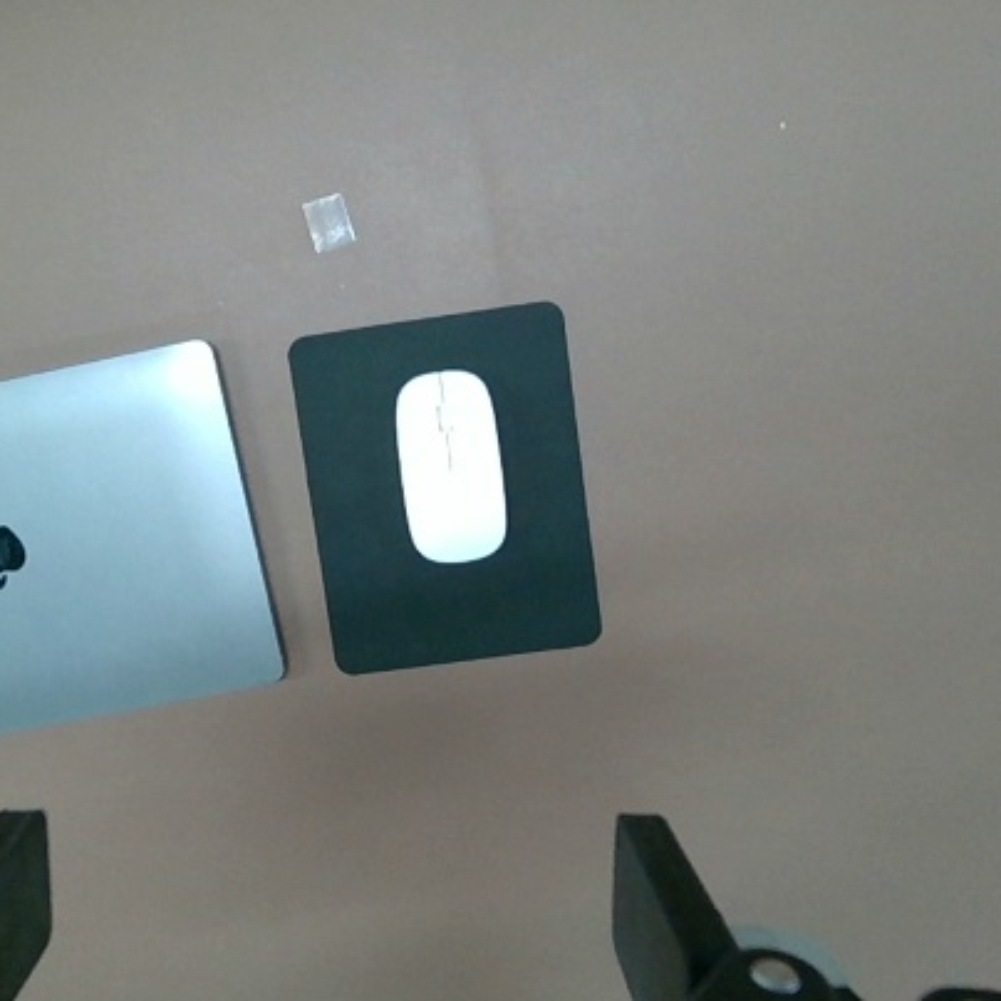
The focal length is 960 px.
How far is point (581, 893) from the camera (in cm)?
59.9
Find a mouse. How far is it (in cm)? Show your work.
Position in the image: (449, 449)
Edge pixels: (440, 373), (461, 560)
Apparent span = √((461 - 440)² + (560 - 373)²) = 188 px
True span ≈ 11.2 cm
Depth = focal length × true span / apparent span = 960 × 11.2 / 188 = 57.2 cm
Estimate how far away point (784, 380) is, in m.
0.56
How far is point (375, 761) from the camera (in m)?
0.59
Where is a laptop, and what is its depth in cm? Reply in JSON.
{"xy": [26, 551], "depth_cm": 57.8}
